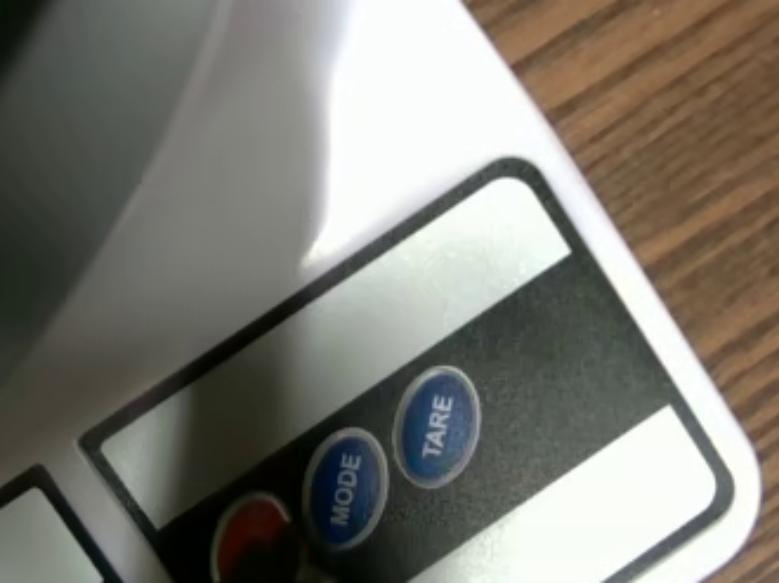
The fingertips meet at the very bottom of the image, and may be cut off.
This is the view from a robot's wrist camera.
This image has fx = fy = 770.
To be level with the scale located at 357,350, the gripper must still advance 1.6 cm.
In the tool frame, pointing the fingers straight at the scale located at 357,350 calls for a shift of 0.9 cm to the right and 2.4 cm up.
